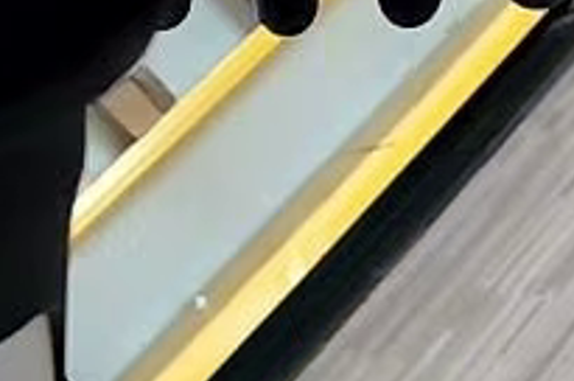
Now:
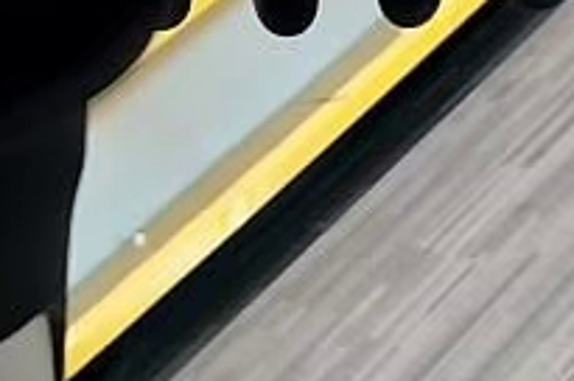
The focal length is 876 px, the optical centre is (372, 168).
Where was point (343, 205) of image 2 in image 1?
[400, 252]
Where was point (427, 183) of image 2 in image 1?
[483, 222]
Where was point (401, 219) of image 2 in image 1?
[462, 262]
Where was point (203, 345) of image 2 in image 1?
out of view
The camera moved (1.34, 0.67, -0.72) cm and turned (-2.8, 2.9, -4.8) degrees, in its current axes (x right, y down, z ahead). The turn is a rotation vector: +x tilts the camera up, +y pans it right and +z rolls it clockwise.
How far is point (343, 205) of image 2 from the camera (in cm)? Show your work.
Match in image 1: (400, 252)
Lens distortion: small
Without the rotation = (400, 252) rotated by (2.8, -2.9, 4.8) degrees = (350, 209)
Parallax in x = 350 - 343 = 7 px, too small to triangulate
Depth by eye ≈ 154.9 cm
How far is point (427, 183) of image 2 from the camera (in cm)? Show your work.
Match in image 1: (483, 222)
Lens distortion: small
Without the rotation = (483, 222) rotated by (2.8, -2.9, 4.8) degrees = (435, 186)
Parallax in x = 435 - 427 = 8 px, too small to triangulate
Depth by eye ≈ 139.0 cm
